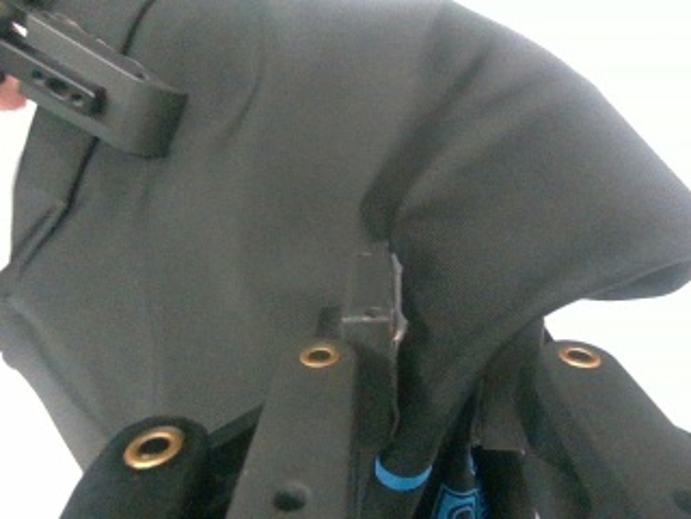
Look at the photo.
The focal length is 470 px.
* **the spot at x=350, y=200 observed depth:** 0.117m
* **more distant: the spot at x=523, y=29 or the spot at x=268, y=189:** the spot at x=523, y=29
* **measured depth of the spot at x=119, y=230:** 0.165m
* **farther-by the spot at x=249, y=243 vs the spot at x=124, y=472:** 0.076m
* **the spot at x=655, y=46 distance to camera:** 0.204m
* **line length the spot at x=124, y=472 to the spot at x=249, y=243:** 0.081m
